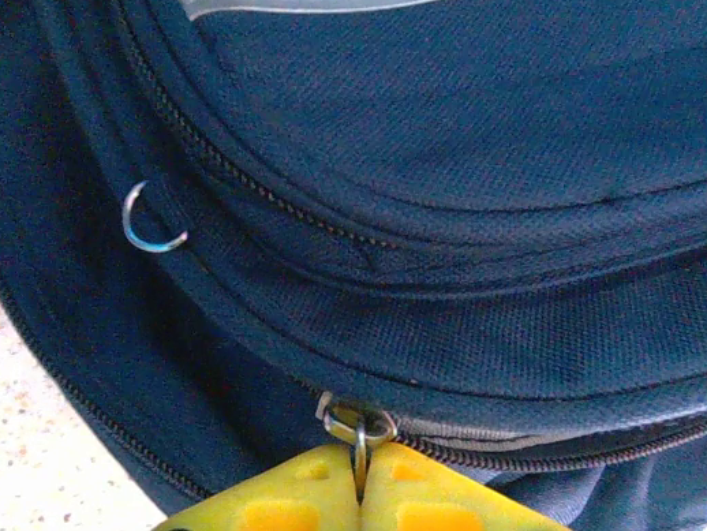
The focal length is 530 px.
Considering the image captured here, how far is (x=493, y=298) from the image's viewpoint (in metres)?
0.092

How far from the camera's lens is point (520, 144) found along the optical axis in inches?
3.72

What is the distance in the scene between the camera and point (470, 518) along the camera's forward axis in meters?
0.069

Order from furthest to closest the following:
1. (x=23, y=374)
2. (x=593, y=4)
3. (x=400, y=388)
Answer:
1. (x=23, y=374)
2. (x=593, y=4)
3. (x=400, y=388)

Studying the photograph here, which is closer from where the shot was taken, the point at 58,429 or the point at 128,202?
the point at 128,202

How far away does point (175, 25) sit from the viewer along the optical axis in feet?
0.302

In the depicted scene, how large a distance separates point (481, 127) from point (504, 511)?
63 mm

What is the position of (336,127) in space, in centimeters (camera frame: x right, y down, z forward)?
(-0.3, -2.4, 9.3)

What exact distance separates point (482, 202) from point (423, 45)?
35 mm

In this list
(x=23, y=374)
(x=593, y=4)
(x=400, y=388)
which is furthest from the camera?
(x=23, y=374)

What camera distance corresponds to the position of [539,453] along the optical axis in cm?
10.0

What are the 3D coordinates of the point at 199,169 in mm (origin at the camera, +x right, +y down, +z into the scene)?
(-27, -16, 92)

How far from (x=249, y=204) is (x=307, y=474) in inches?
1.78

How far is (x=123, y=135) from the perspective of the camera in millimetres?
99

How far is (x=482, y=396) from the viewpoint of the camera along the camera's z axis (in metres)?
0.085

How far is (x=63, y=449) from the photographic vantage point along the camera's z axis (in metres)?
0.189

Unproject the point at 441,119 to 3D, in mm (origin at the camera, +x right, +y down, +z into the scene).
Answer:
(16, -26, 96)

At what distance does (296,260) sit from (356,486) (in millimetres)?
38

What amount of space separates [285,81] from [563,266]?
5.9 centimetres

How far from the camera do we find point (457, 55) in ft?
0.332

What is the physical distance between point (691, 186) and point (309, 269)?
0.223 ft
